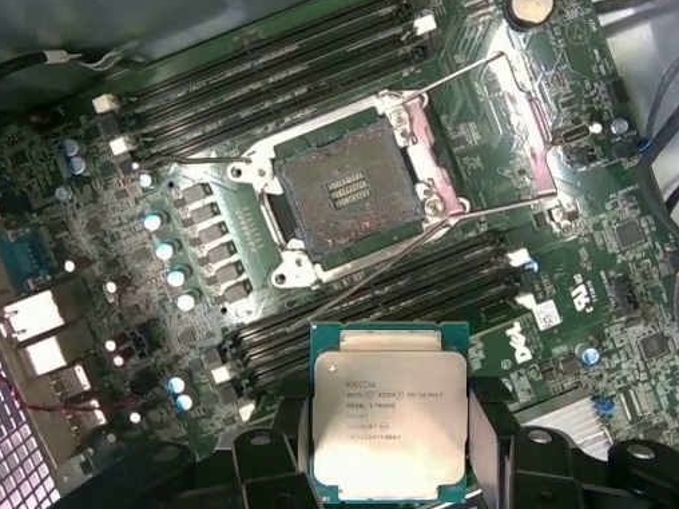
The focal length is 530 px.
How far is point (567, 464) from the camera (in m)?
0.096
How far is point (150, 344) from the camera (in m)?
0.262
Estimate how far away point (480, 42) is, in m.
0.258
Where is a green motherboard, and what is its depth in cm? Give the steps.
Pixel: (485, 189)
Opposite edges: (49, 383), (640, 195)
Size in pixels = √((640 − 49)² + (383 − 195)²) = 620 px
Real size ≈ 30.2 cm
Depth = focal length × real size ÷ size in pixels = 530 × 30.2 ÷ 620 = 25.8 cm
